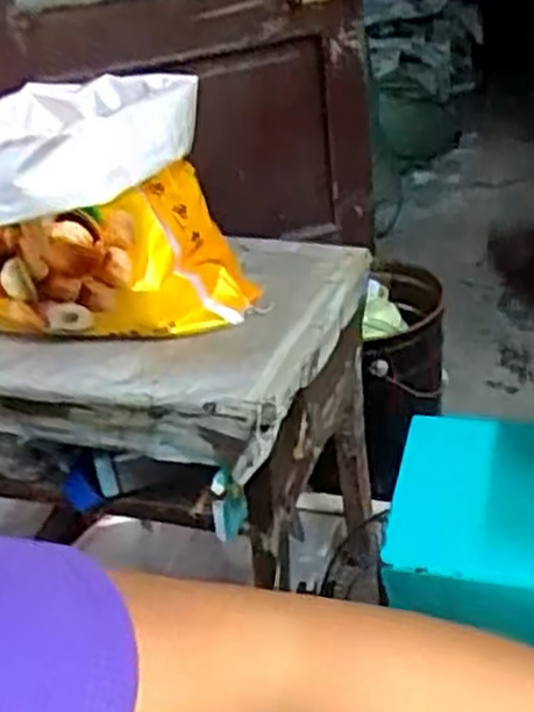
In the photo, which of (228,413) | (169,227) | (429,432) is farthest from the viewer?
(169,227)

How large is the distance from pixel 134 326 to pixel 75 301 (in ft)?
0.230

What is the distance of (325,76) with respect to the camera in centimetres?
169.5

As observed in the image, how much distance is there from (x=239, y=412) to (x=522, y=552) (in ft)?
1.615

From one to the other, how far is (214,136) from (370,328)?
64.3cm

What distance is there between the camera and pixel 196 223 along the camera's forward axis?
1075 millimetres

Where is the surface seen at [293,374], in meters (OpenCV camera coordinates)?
(0.028, 0.019, 0.922)

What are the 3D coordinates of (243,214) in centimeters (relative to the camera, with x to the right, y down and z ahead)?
(-4.8, -29.7, 186.8)

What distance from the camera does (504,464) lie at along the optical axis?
18.66 inches

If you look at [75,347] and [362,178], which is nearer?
[75,347]

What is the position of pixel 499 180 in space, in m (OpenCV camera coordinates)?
(0.654, -0.492, 2.464)

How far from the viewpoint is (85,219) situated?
0.919 m

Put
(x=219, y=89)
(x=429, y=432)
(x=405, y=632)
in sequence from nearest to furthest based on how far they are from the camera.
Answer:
(x=405, y=632), (x=429, y=432), (x=219, y=89)

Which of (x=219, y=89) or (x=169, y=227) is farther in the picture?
(x=219, y=89)

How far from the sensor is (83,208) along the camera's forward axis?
906 millimetres

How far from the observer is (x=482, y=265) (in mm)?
2051

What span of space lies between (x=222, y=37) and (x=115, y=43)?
0.649ft

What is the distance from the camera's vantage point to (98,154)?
96.4cm

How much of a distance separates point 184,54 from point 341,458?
75.5 centimetres

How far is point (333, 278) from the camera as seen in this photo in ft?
3.593

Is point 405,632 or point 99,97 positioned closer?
point 405,632

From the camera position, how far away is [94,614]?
0.261 m

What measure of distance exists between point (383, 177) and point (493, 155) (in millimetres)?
359
